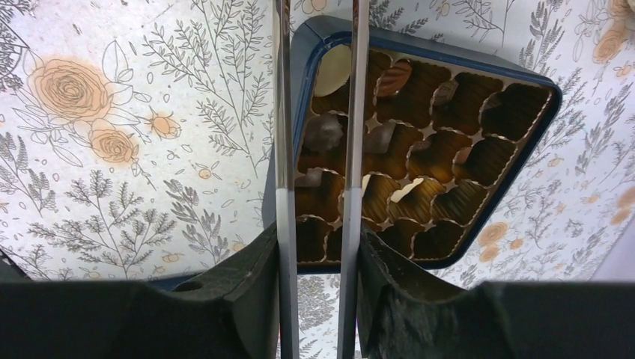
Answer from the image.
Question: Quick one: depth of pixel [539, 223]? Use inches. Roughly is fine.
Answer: 16in

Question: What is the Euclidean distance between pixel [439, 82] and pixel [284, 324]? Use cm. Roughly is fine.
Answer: 17cm

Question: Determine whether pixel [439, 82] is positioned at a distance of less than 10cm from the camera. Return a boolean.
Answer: false

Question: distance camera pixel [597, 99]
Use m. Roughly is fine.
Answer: 0.31m

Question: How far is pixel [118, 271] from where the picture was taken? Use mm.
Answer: 293mm

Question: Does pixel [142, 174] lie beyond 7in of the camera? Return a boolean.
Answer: true

